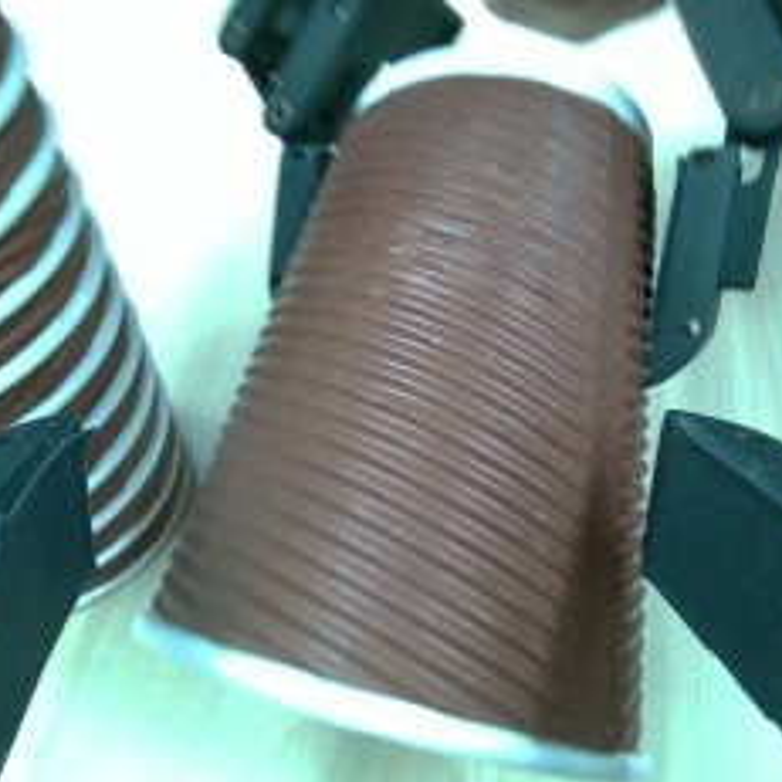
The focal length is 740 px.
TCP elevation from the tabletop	9.3 centimetres
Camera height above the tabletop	18.5 centimetres
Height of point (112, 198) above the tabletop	0.0 centimetres
